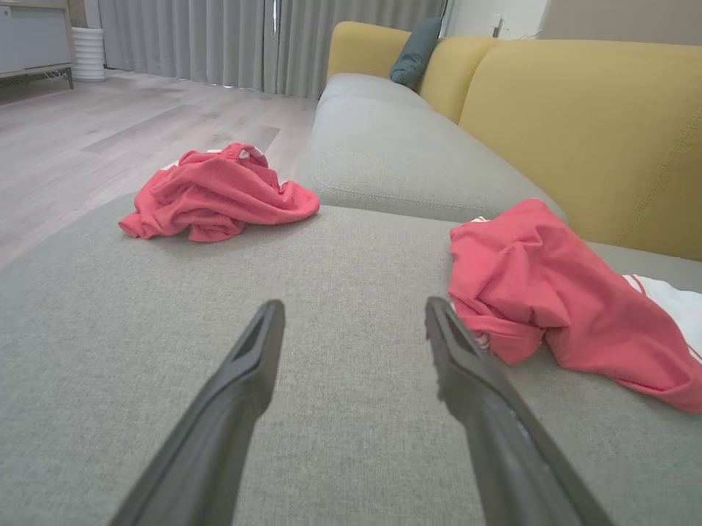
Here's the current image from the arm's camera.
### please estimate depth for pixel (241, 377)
Looks like 7.5 cm.

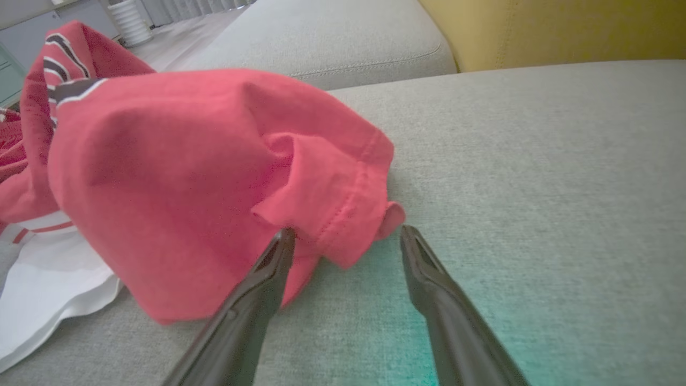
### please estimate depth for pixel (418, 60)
Looks like 42.9 cm.

